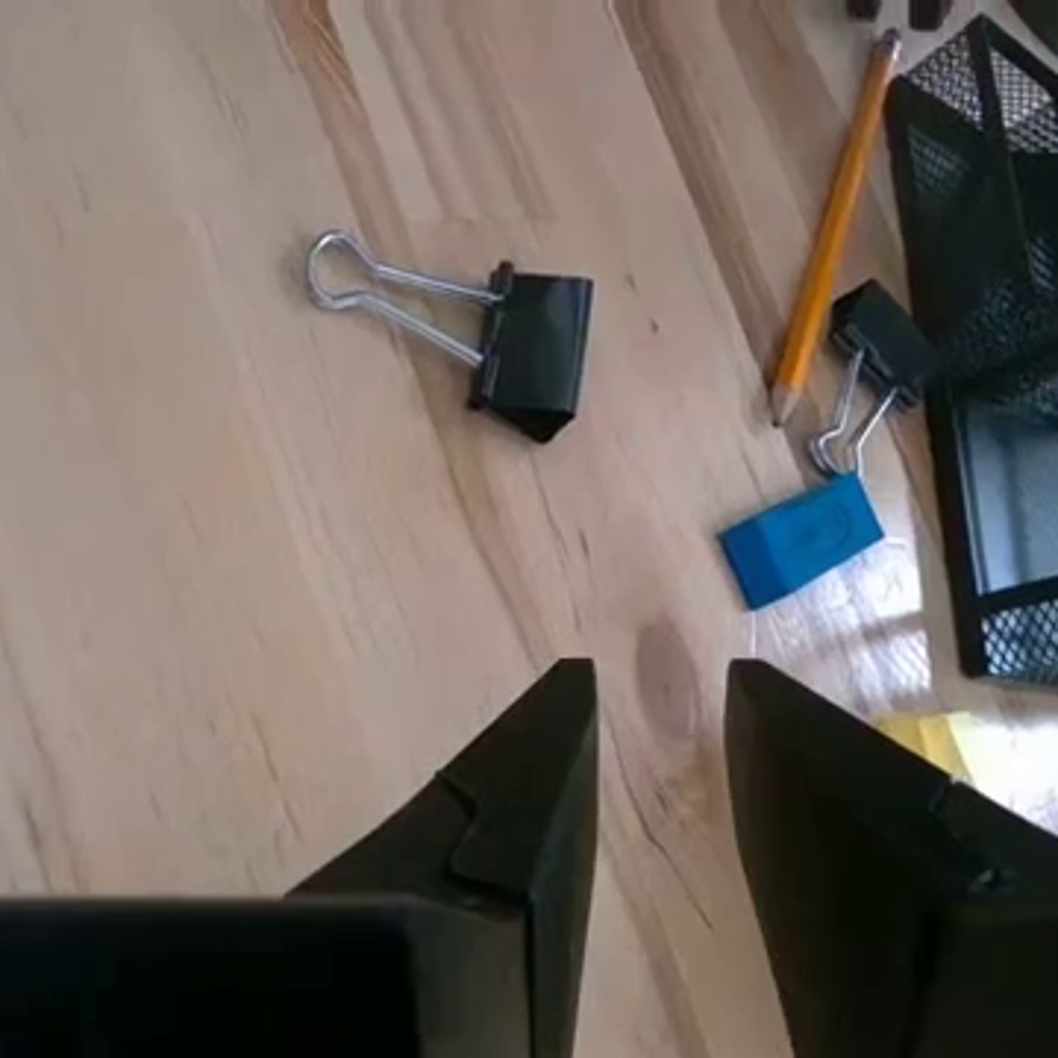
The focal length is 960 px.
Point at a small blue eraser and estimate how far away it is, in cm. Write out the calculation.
Location: (818, 527)
Edge pixels: (784, 505), (818, 573)
Size in the image = sqrt((818 - 784)^2 + (573 - 505)^2) = 76 px
Actual size: about 1.8 cm
Depth = focal length * actual size / size in the image = 960 * 1.8 / 76 = 22.7 cm
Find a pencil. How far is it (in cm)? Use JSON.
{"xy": [833, 233], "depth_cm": 27.3}
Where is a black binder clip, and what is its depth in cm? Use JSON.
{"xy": [524, 362], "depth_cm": 18.8}
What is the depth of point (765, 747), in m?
0.088
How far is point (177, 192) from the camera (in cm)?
16.5
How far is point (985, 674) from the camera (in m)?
0.254
